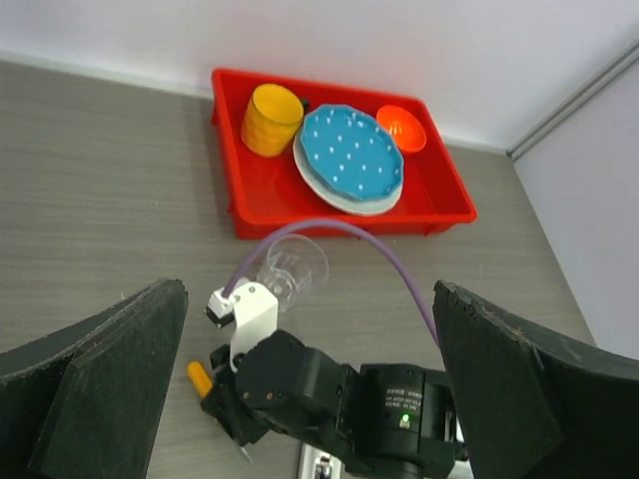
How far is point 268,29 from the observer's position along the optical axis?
681 millimetres

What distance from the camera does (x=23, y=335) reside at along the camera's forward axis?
45.7 cm

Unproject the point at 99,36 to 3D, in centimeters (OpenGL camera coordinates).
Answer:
(-33.5, 30.9, -63.9)

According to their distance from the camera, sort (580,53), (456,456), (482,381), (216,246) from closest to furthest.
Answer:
(482,381)
(456,456)
(216,246)
(580,53)

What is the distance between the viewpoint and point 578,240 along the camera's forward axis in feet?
3.033

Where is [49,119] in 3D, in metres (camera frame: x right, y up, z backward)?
(-0.380, 0.169, -0.592)

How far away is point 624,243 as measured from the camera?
0.842 m

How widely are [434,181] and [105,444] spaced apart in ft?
2.602

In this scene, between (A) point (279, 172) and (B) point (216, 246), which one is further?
(A) point (279, 172)

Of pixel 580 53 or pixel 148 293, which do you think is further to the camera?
pixel 580 53

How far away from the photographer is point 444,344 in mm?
135

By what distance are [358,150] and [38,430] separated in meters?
0.710

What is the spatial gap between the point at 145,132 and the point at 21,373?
0.646 meters

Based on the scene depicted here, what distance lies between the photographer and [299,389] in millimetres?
295

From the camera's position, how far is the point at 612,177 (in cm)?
87.0

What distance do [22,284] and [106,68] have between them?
1.246 ft

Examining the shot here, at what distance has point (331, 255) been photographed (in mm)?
679

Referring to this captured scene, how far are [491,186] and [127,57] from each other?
0.773 m

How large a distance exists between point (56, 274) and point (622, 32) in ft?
3.435

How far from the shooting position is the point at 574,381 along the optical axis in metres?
0.068

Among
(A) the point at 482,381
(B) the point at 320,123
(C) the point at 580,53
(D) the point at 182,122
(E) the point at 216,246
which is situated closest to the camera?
(A) the point at 482,381

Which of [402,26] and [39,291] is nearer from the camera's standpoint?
[39,291]

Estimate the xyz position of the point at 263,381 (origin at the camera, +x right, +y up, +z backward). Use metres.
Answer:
(-0.040, -0.103, -0.311)
